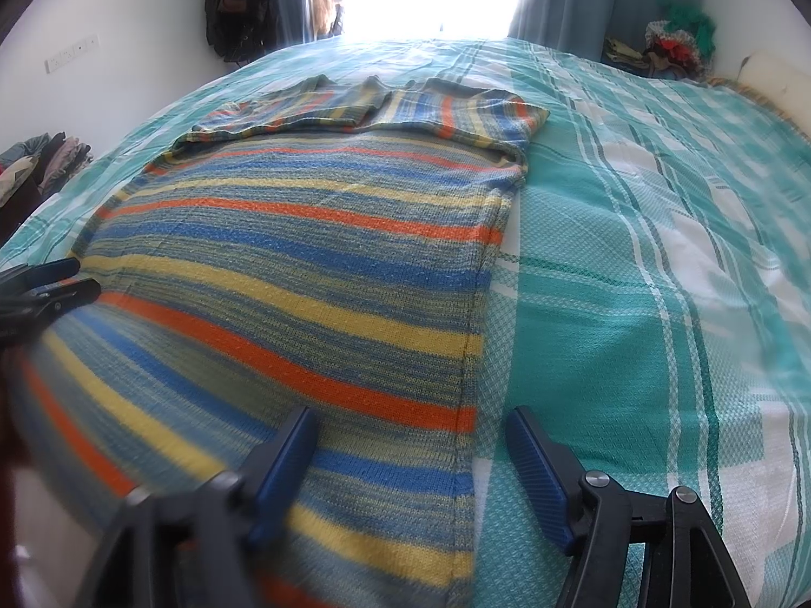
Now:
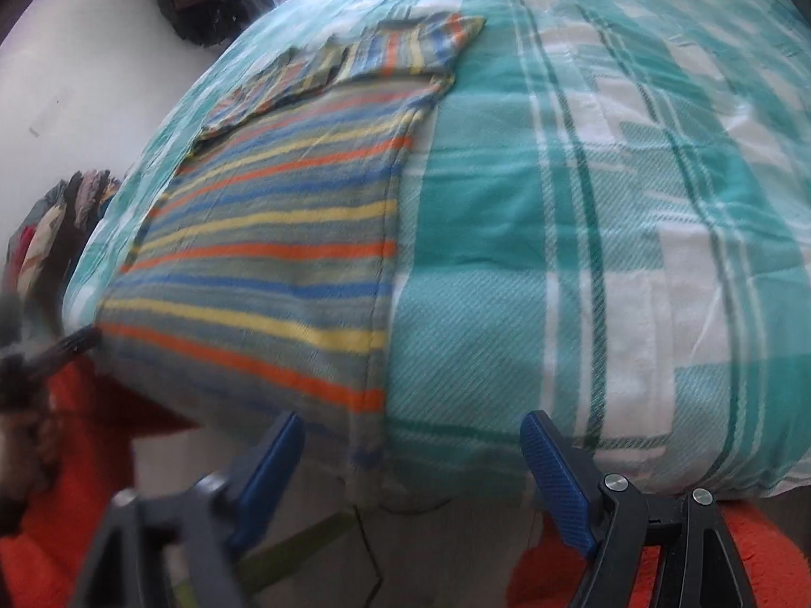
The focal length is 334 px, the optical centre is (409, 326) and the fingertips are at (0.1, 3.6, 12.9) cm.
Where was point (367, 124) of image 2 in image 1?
[424, 189]
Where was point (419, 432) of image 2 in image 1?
out of view
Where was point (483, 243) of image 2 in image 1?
[600, 431]
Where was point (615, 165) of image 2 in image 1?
[720, 327]
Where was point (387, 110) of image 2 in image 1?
[451, 179]
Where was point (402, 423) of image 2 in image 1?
out of view
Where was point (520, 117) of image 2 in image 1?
[621, 242]
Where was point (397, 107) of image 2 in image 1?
[467, 180]
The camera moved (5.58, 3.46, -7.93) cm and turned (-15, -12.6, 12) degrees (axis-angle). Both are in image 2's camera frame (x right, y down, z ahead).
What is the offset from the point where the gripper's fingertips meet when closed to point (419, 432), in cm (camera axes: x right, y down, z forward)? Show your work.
In image 1: out of view, so can't triangulate
Depth ≈ 14.3 cm
Right of the camera ≈ 0.5 cm
Down from the camera ≈ 4.7 cm
Offset = (right, down, depth) − fingertips = (0.5, 4.7, 14.3) − (0.1, 3.6, 12.9) = (0.4, 1.1, 1.4) cm
Between the fingers? maybe
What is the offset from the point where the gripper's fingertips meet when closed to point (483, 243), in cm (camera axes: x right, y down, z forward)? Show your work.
In image 1: (600, 431)
Lens distortion: too large to triangulate
Depth ≈ 15.8 cm
Right of the camera ≈ 3.6 cm
Down from the camera ≈ -4.1 cm
Offset = (right, down, depth) − fingertips = (3.6, -4.1, 15.8) − (0.1, 3.6, 12.9) = (3.5, -7.7, 2.9) cm
Between the fingers? no
